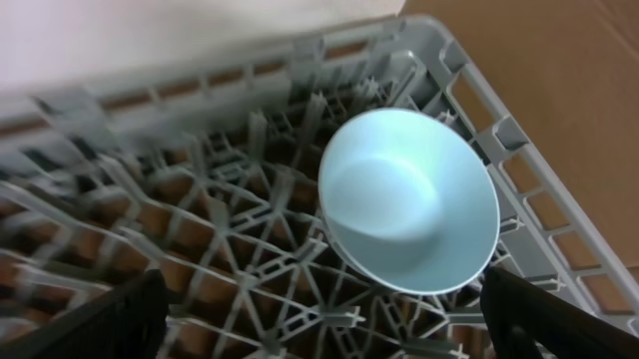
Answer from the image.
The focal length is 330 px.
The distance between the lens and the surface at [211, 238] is 0.285m.
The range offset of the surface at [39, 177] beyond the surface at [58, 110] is 0.045m.
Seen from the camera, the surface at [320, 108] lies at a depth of 0.277m.
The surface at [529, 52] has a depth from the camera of 0.326m.
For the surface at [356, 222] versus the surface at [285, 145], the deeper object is the surface at [285, 145].
